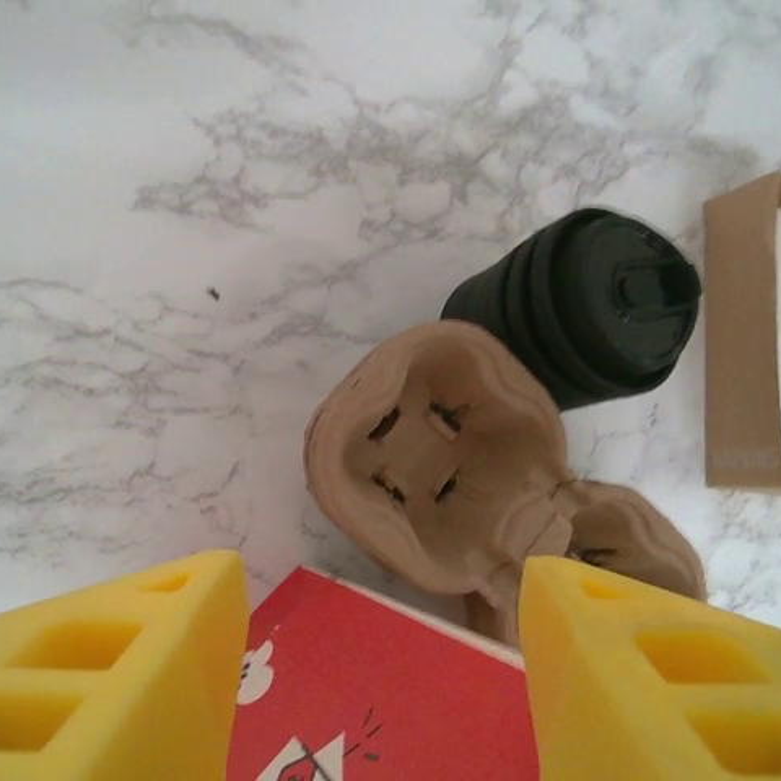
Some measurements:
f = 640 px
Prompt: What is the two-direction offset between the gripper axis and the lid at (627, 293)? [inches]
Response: right 4.0; down 1.1

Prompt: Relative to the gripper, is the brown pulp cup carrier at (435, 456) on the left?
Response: No

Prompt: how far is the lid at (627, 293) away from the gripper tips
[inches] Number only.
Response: 8.7

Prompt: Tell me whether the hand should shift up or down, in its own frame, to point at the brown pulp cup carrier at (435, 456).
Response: down

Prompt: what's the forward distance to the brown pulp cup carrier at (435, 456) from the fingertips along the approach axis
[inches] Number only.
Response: 7.5

